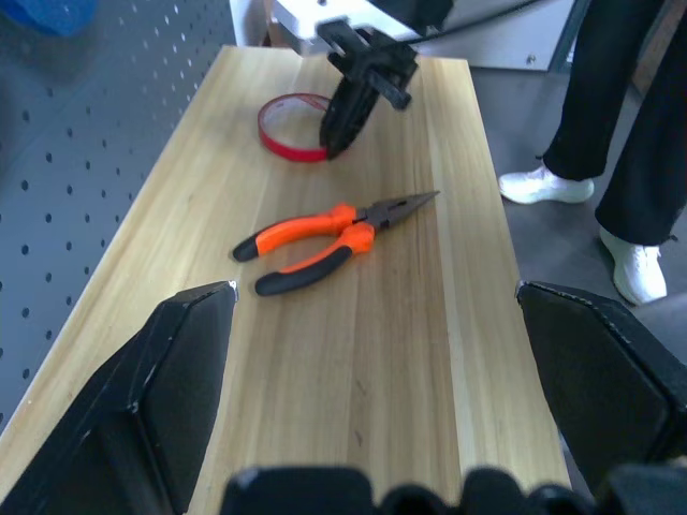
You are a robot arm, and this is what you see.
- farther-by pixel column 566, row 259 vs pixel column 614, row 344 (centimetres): 99.7
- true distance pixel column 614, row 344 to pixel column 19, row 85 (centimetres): 26.7
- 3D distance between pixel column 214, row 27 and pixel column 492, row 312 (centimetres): 41.4
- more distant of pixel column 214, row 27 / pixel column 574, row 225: pixel column 574, row 225
